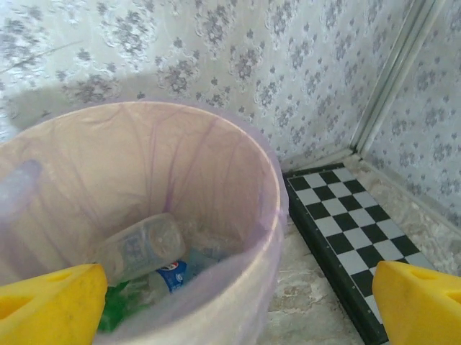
distance from fingertips to the translucent pink bag at column 274, row 208: 14cm
jaw tip to the blue label at column 173, row 273 distance: 30cm
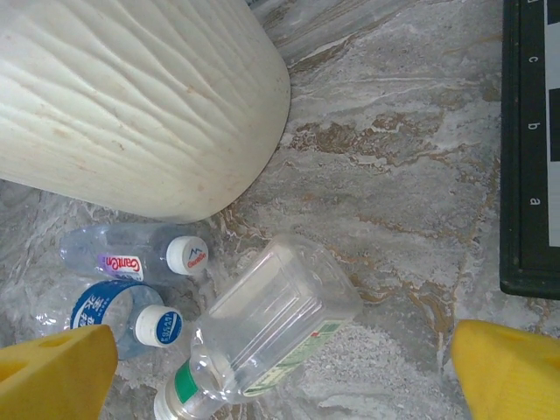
distance from fingertips to the flat checkerboard at column 524, row 174: 15cm
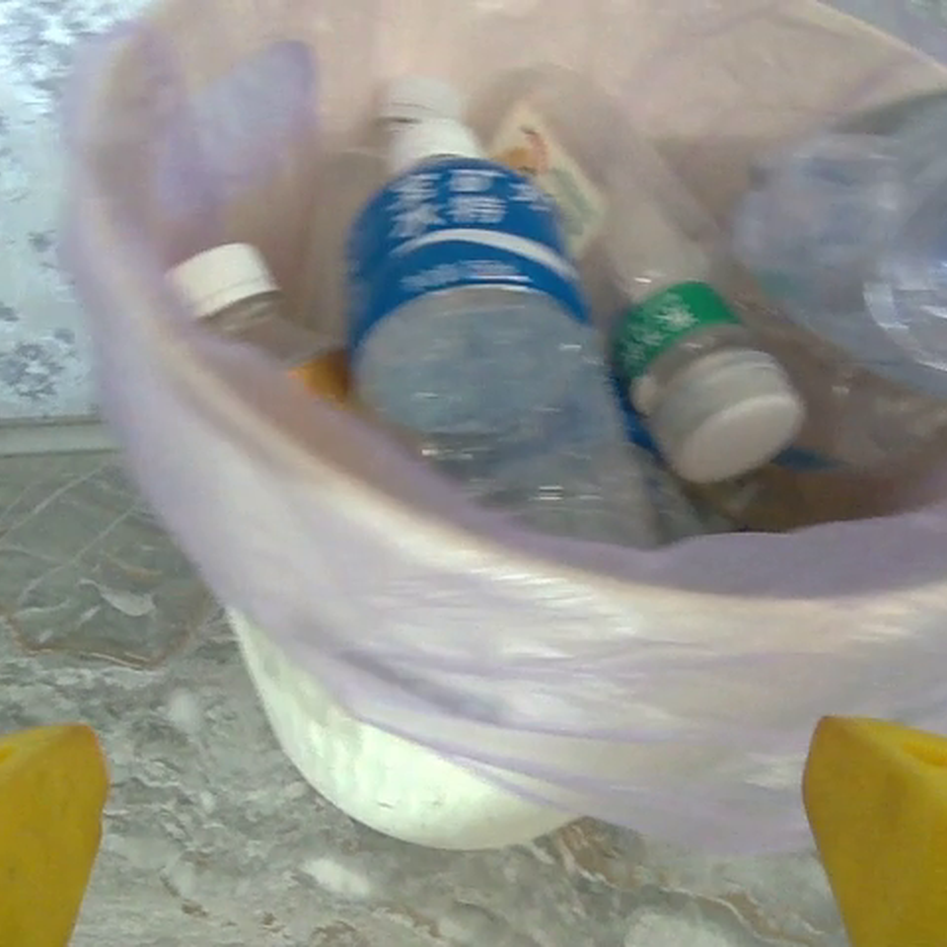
distance from fingertips to the pink bag at column 588, row 652: 4cm
